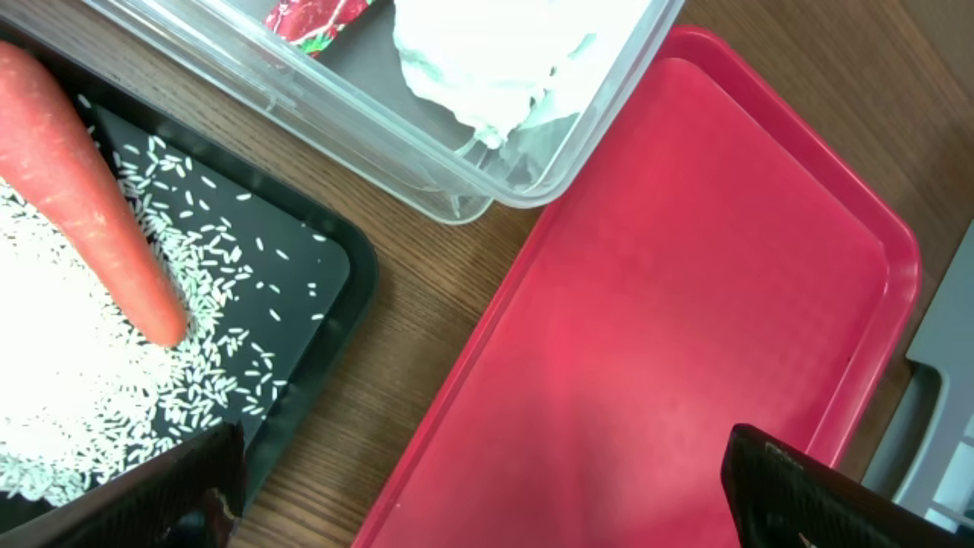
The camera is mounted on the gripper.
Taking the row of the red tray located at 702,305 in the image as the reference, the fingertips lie below it.
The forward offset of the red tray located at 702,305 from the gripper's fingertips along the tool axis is 215 mm.
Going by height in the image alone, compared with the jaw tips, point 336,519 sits lower.
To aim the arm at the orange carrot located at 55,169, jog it 165 mm left and 26 mm up.
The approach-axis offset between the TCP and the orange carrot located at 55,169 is 114 mm.
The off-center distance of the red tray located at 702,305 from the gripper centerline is 143 mm right.
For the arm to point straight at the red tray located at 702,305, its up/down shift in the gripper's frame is 89 mm down.
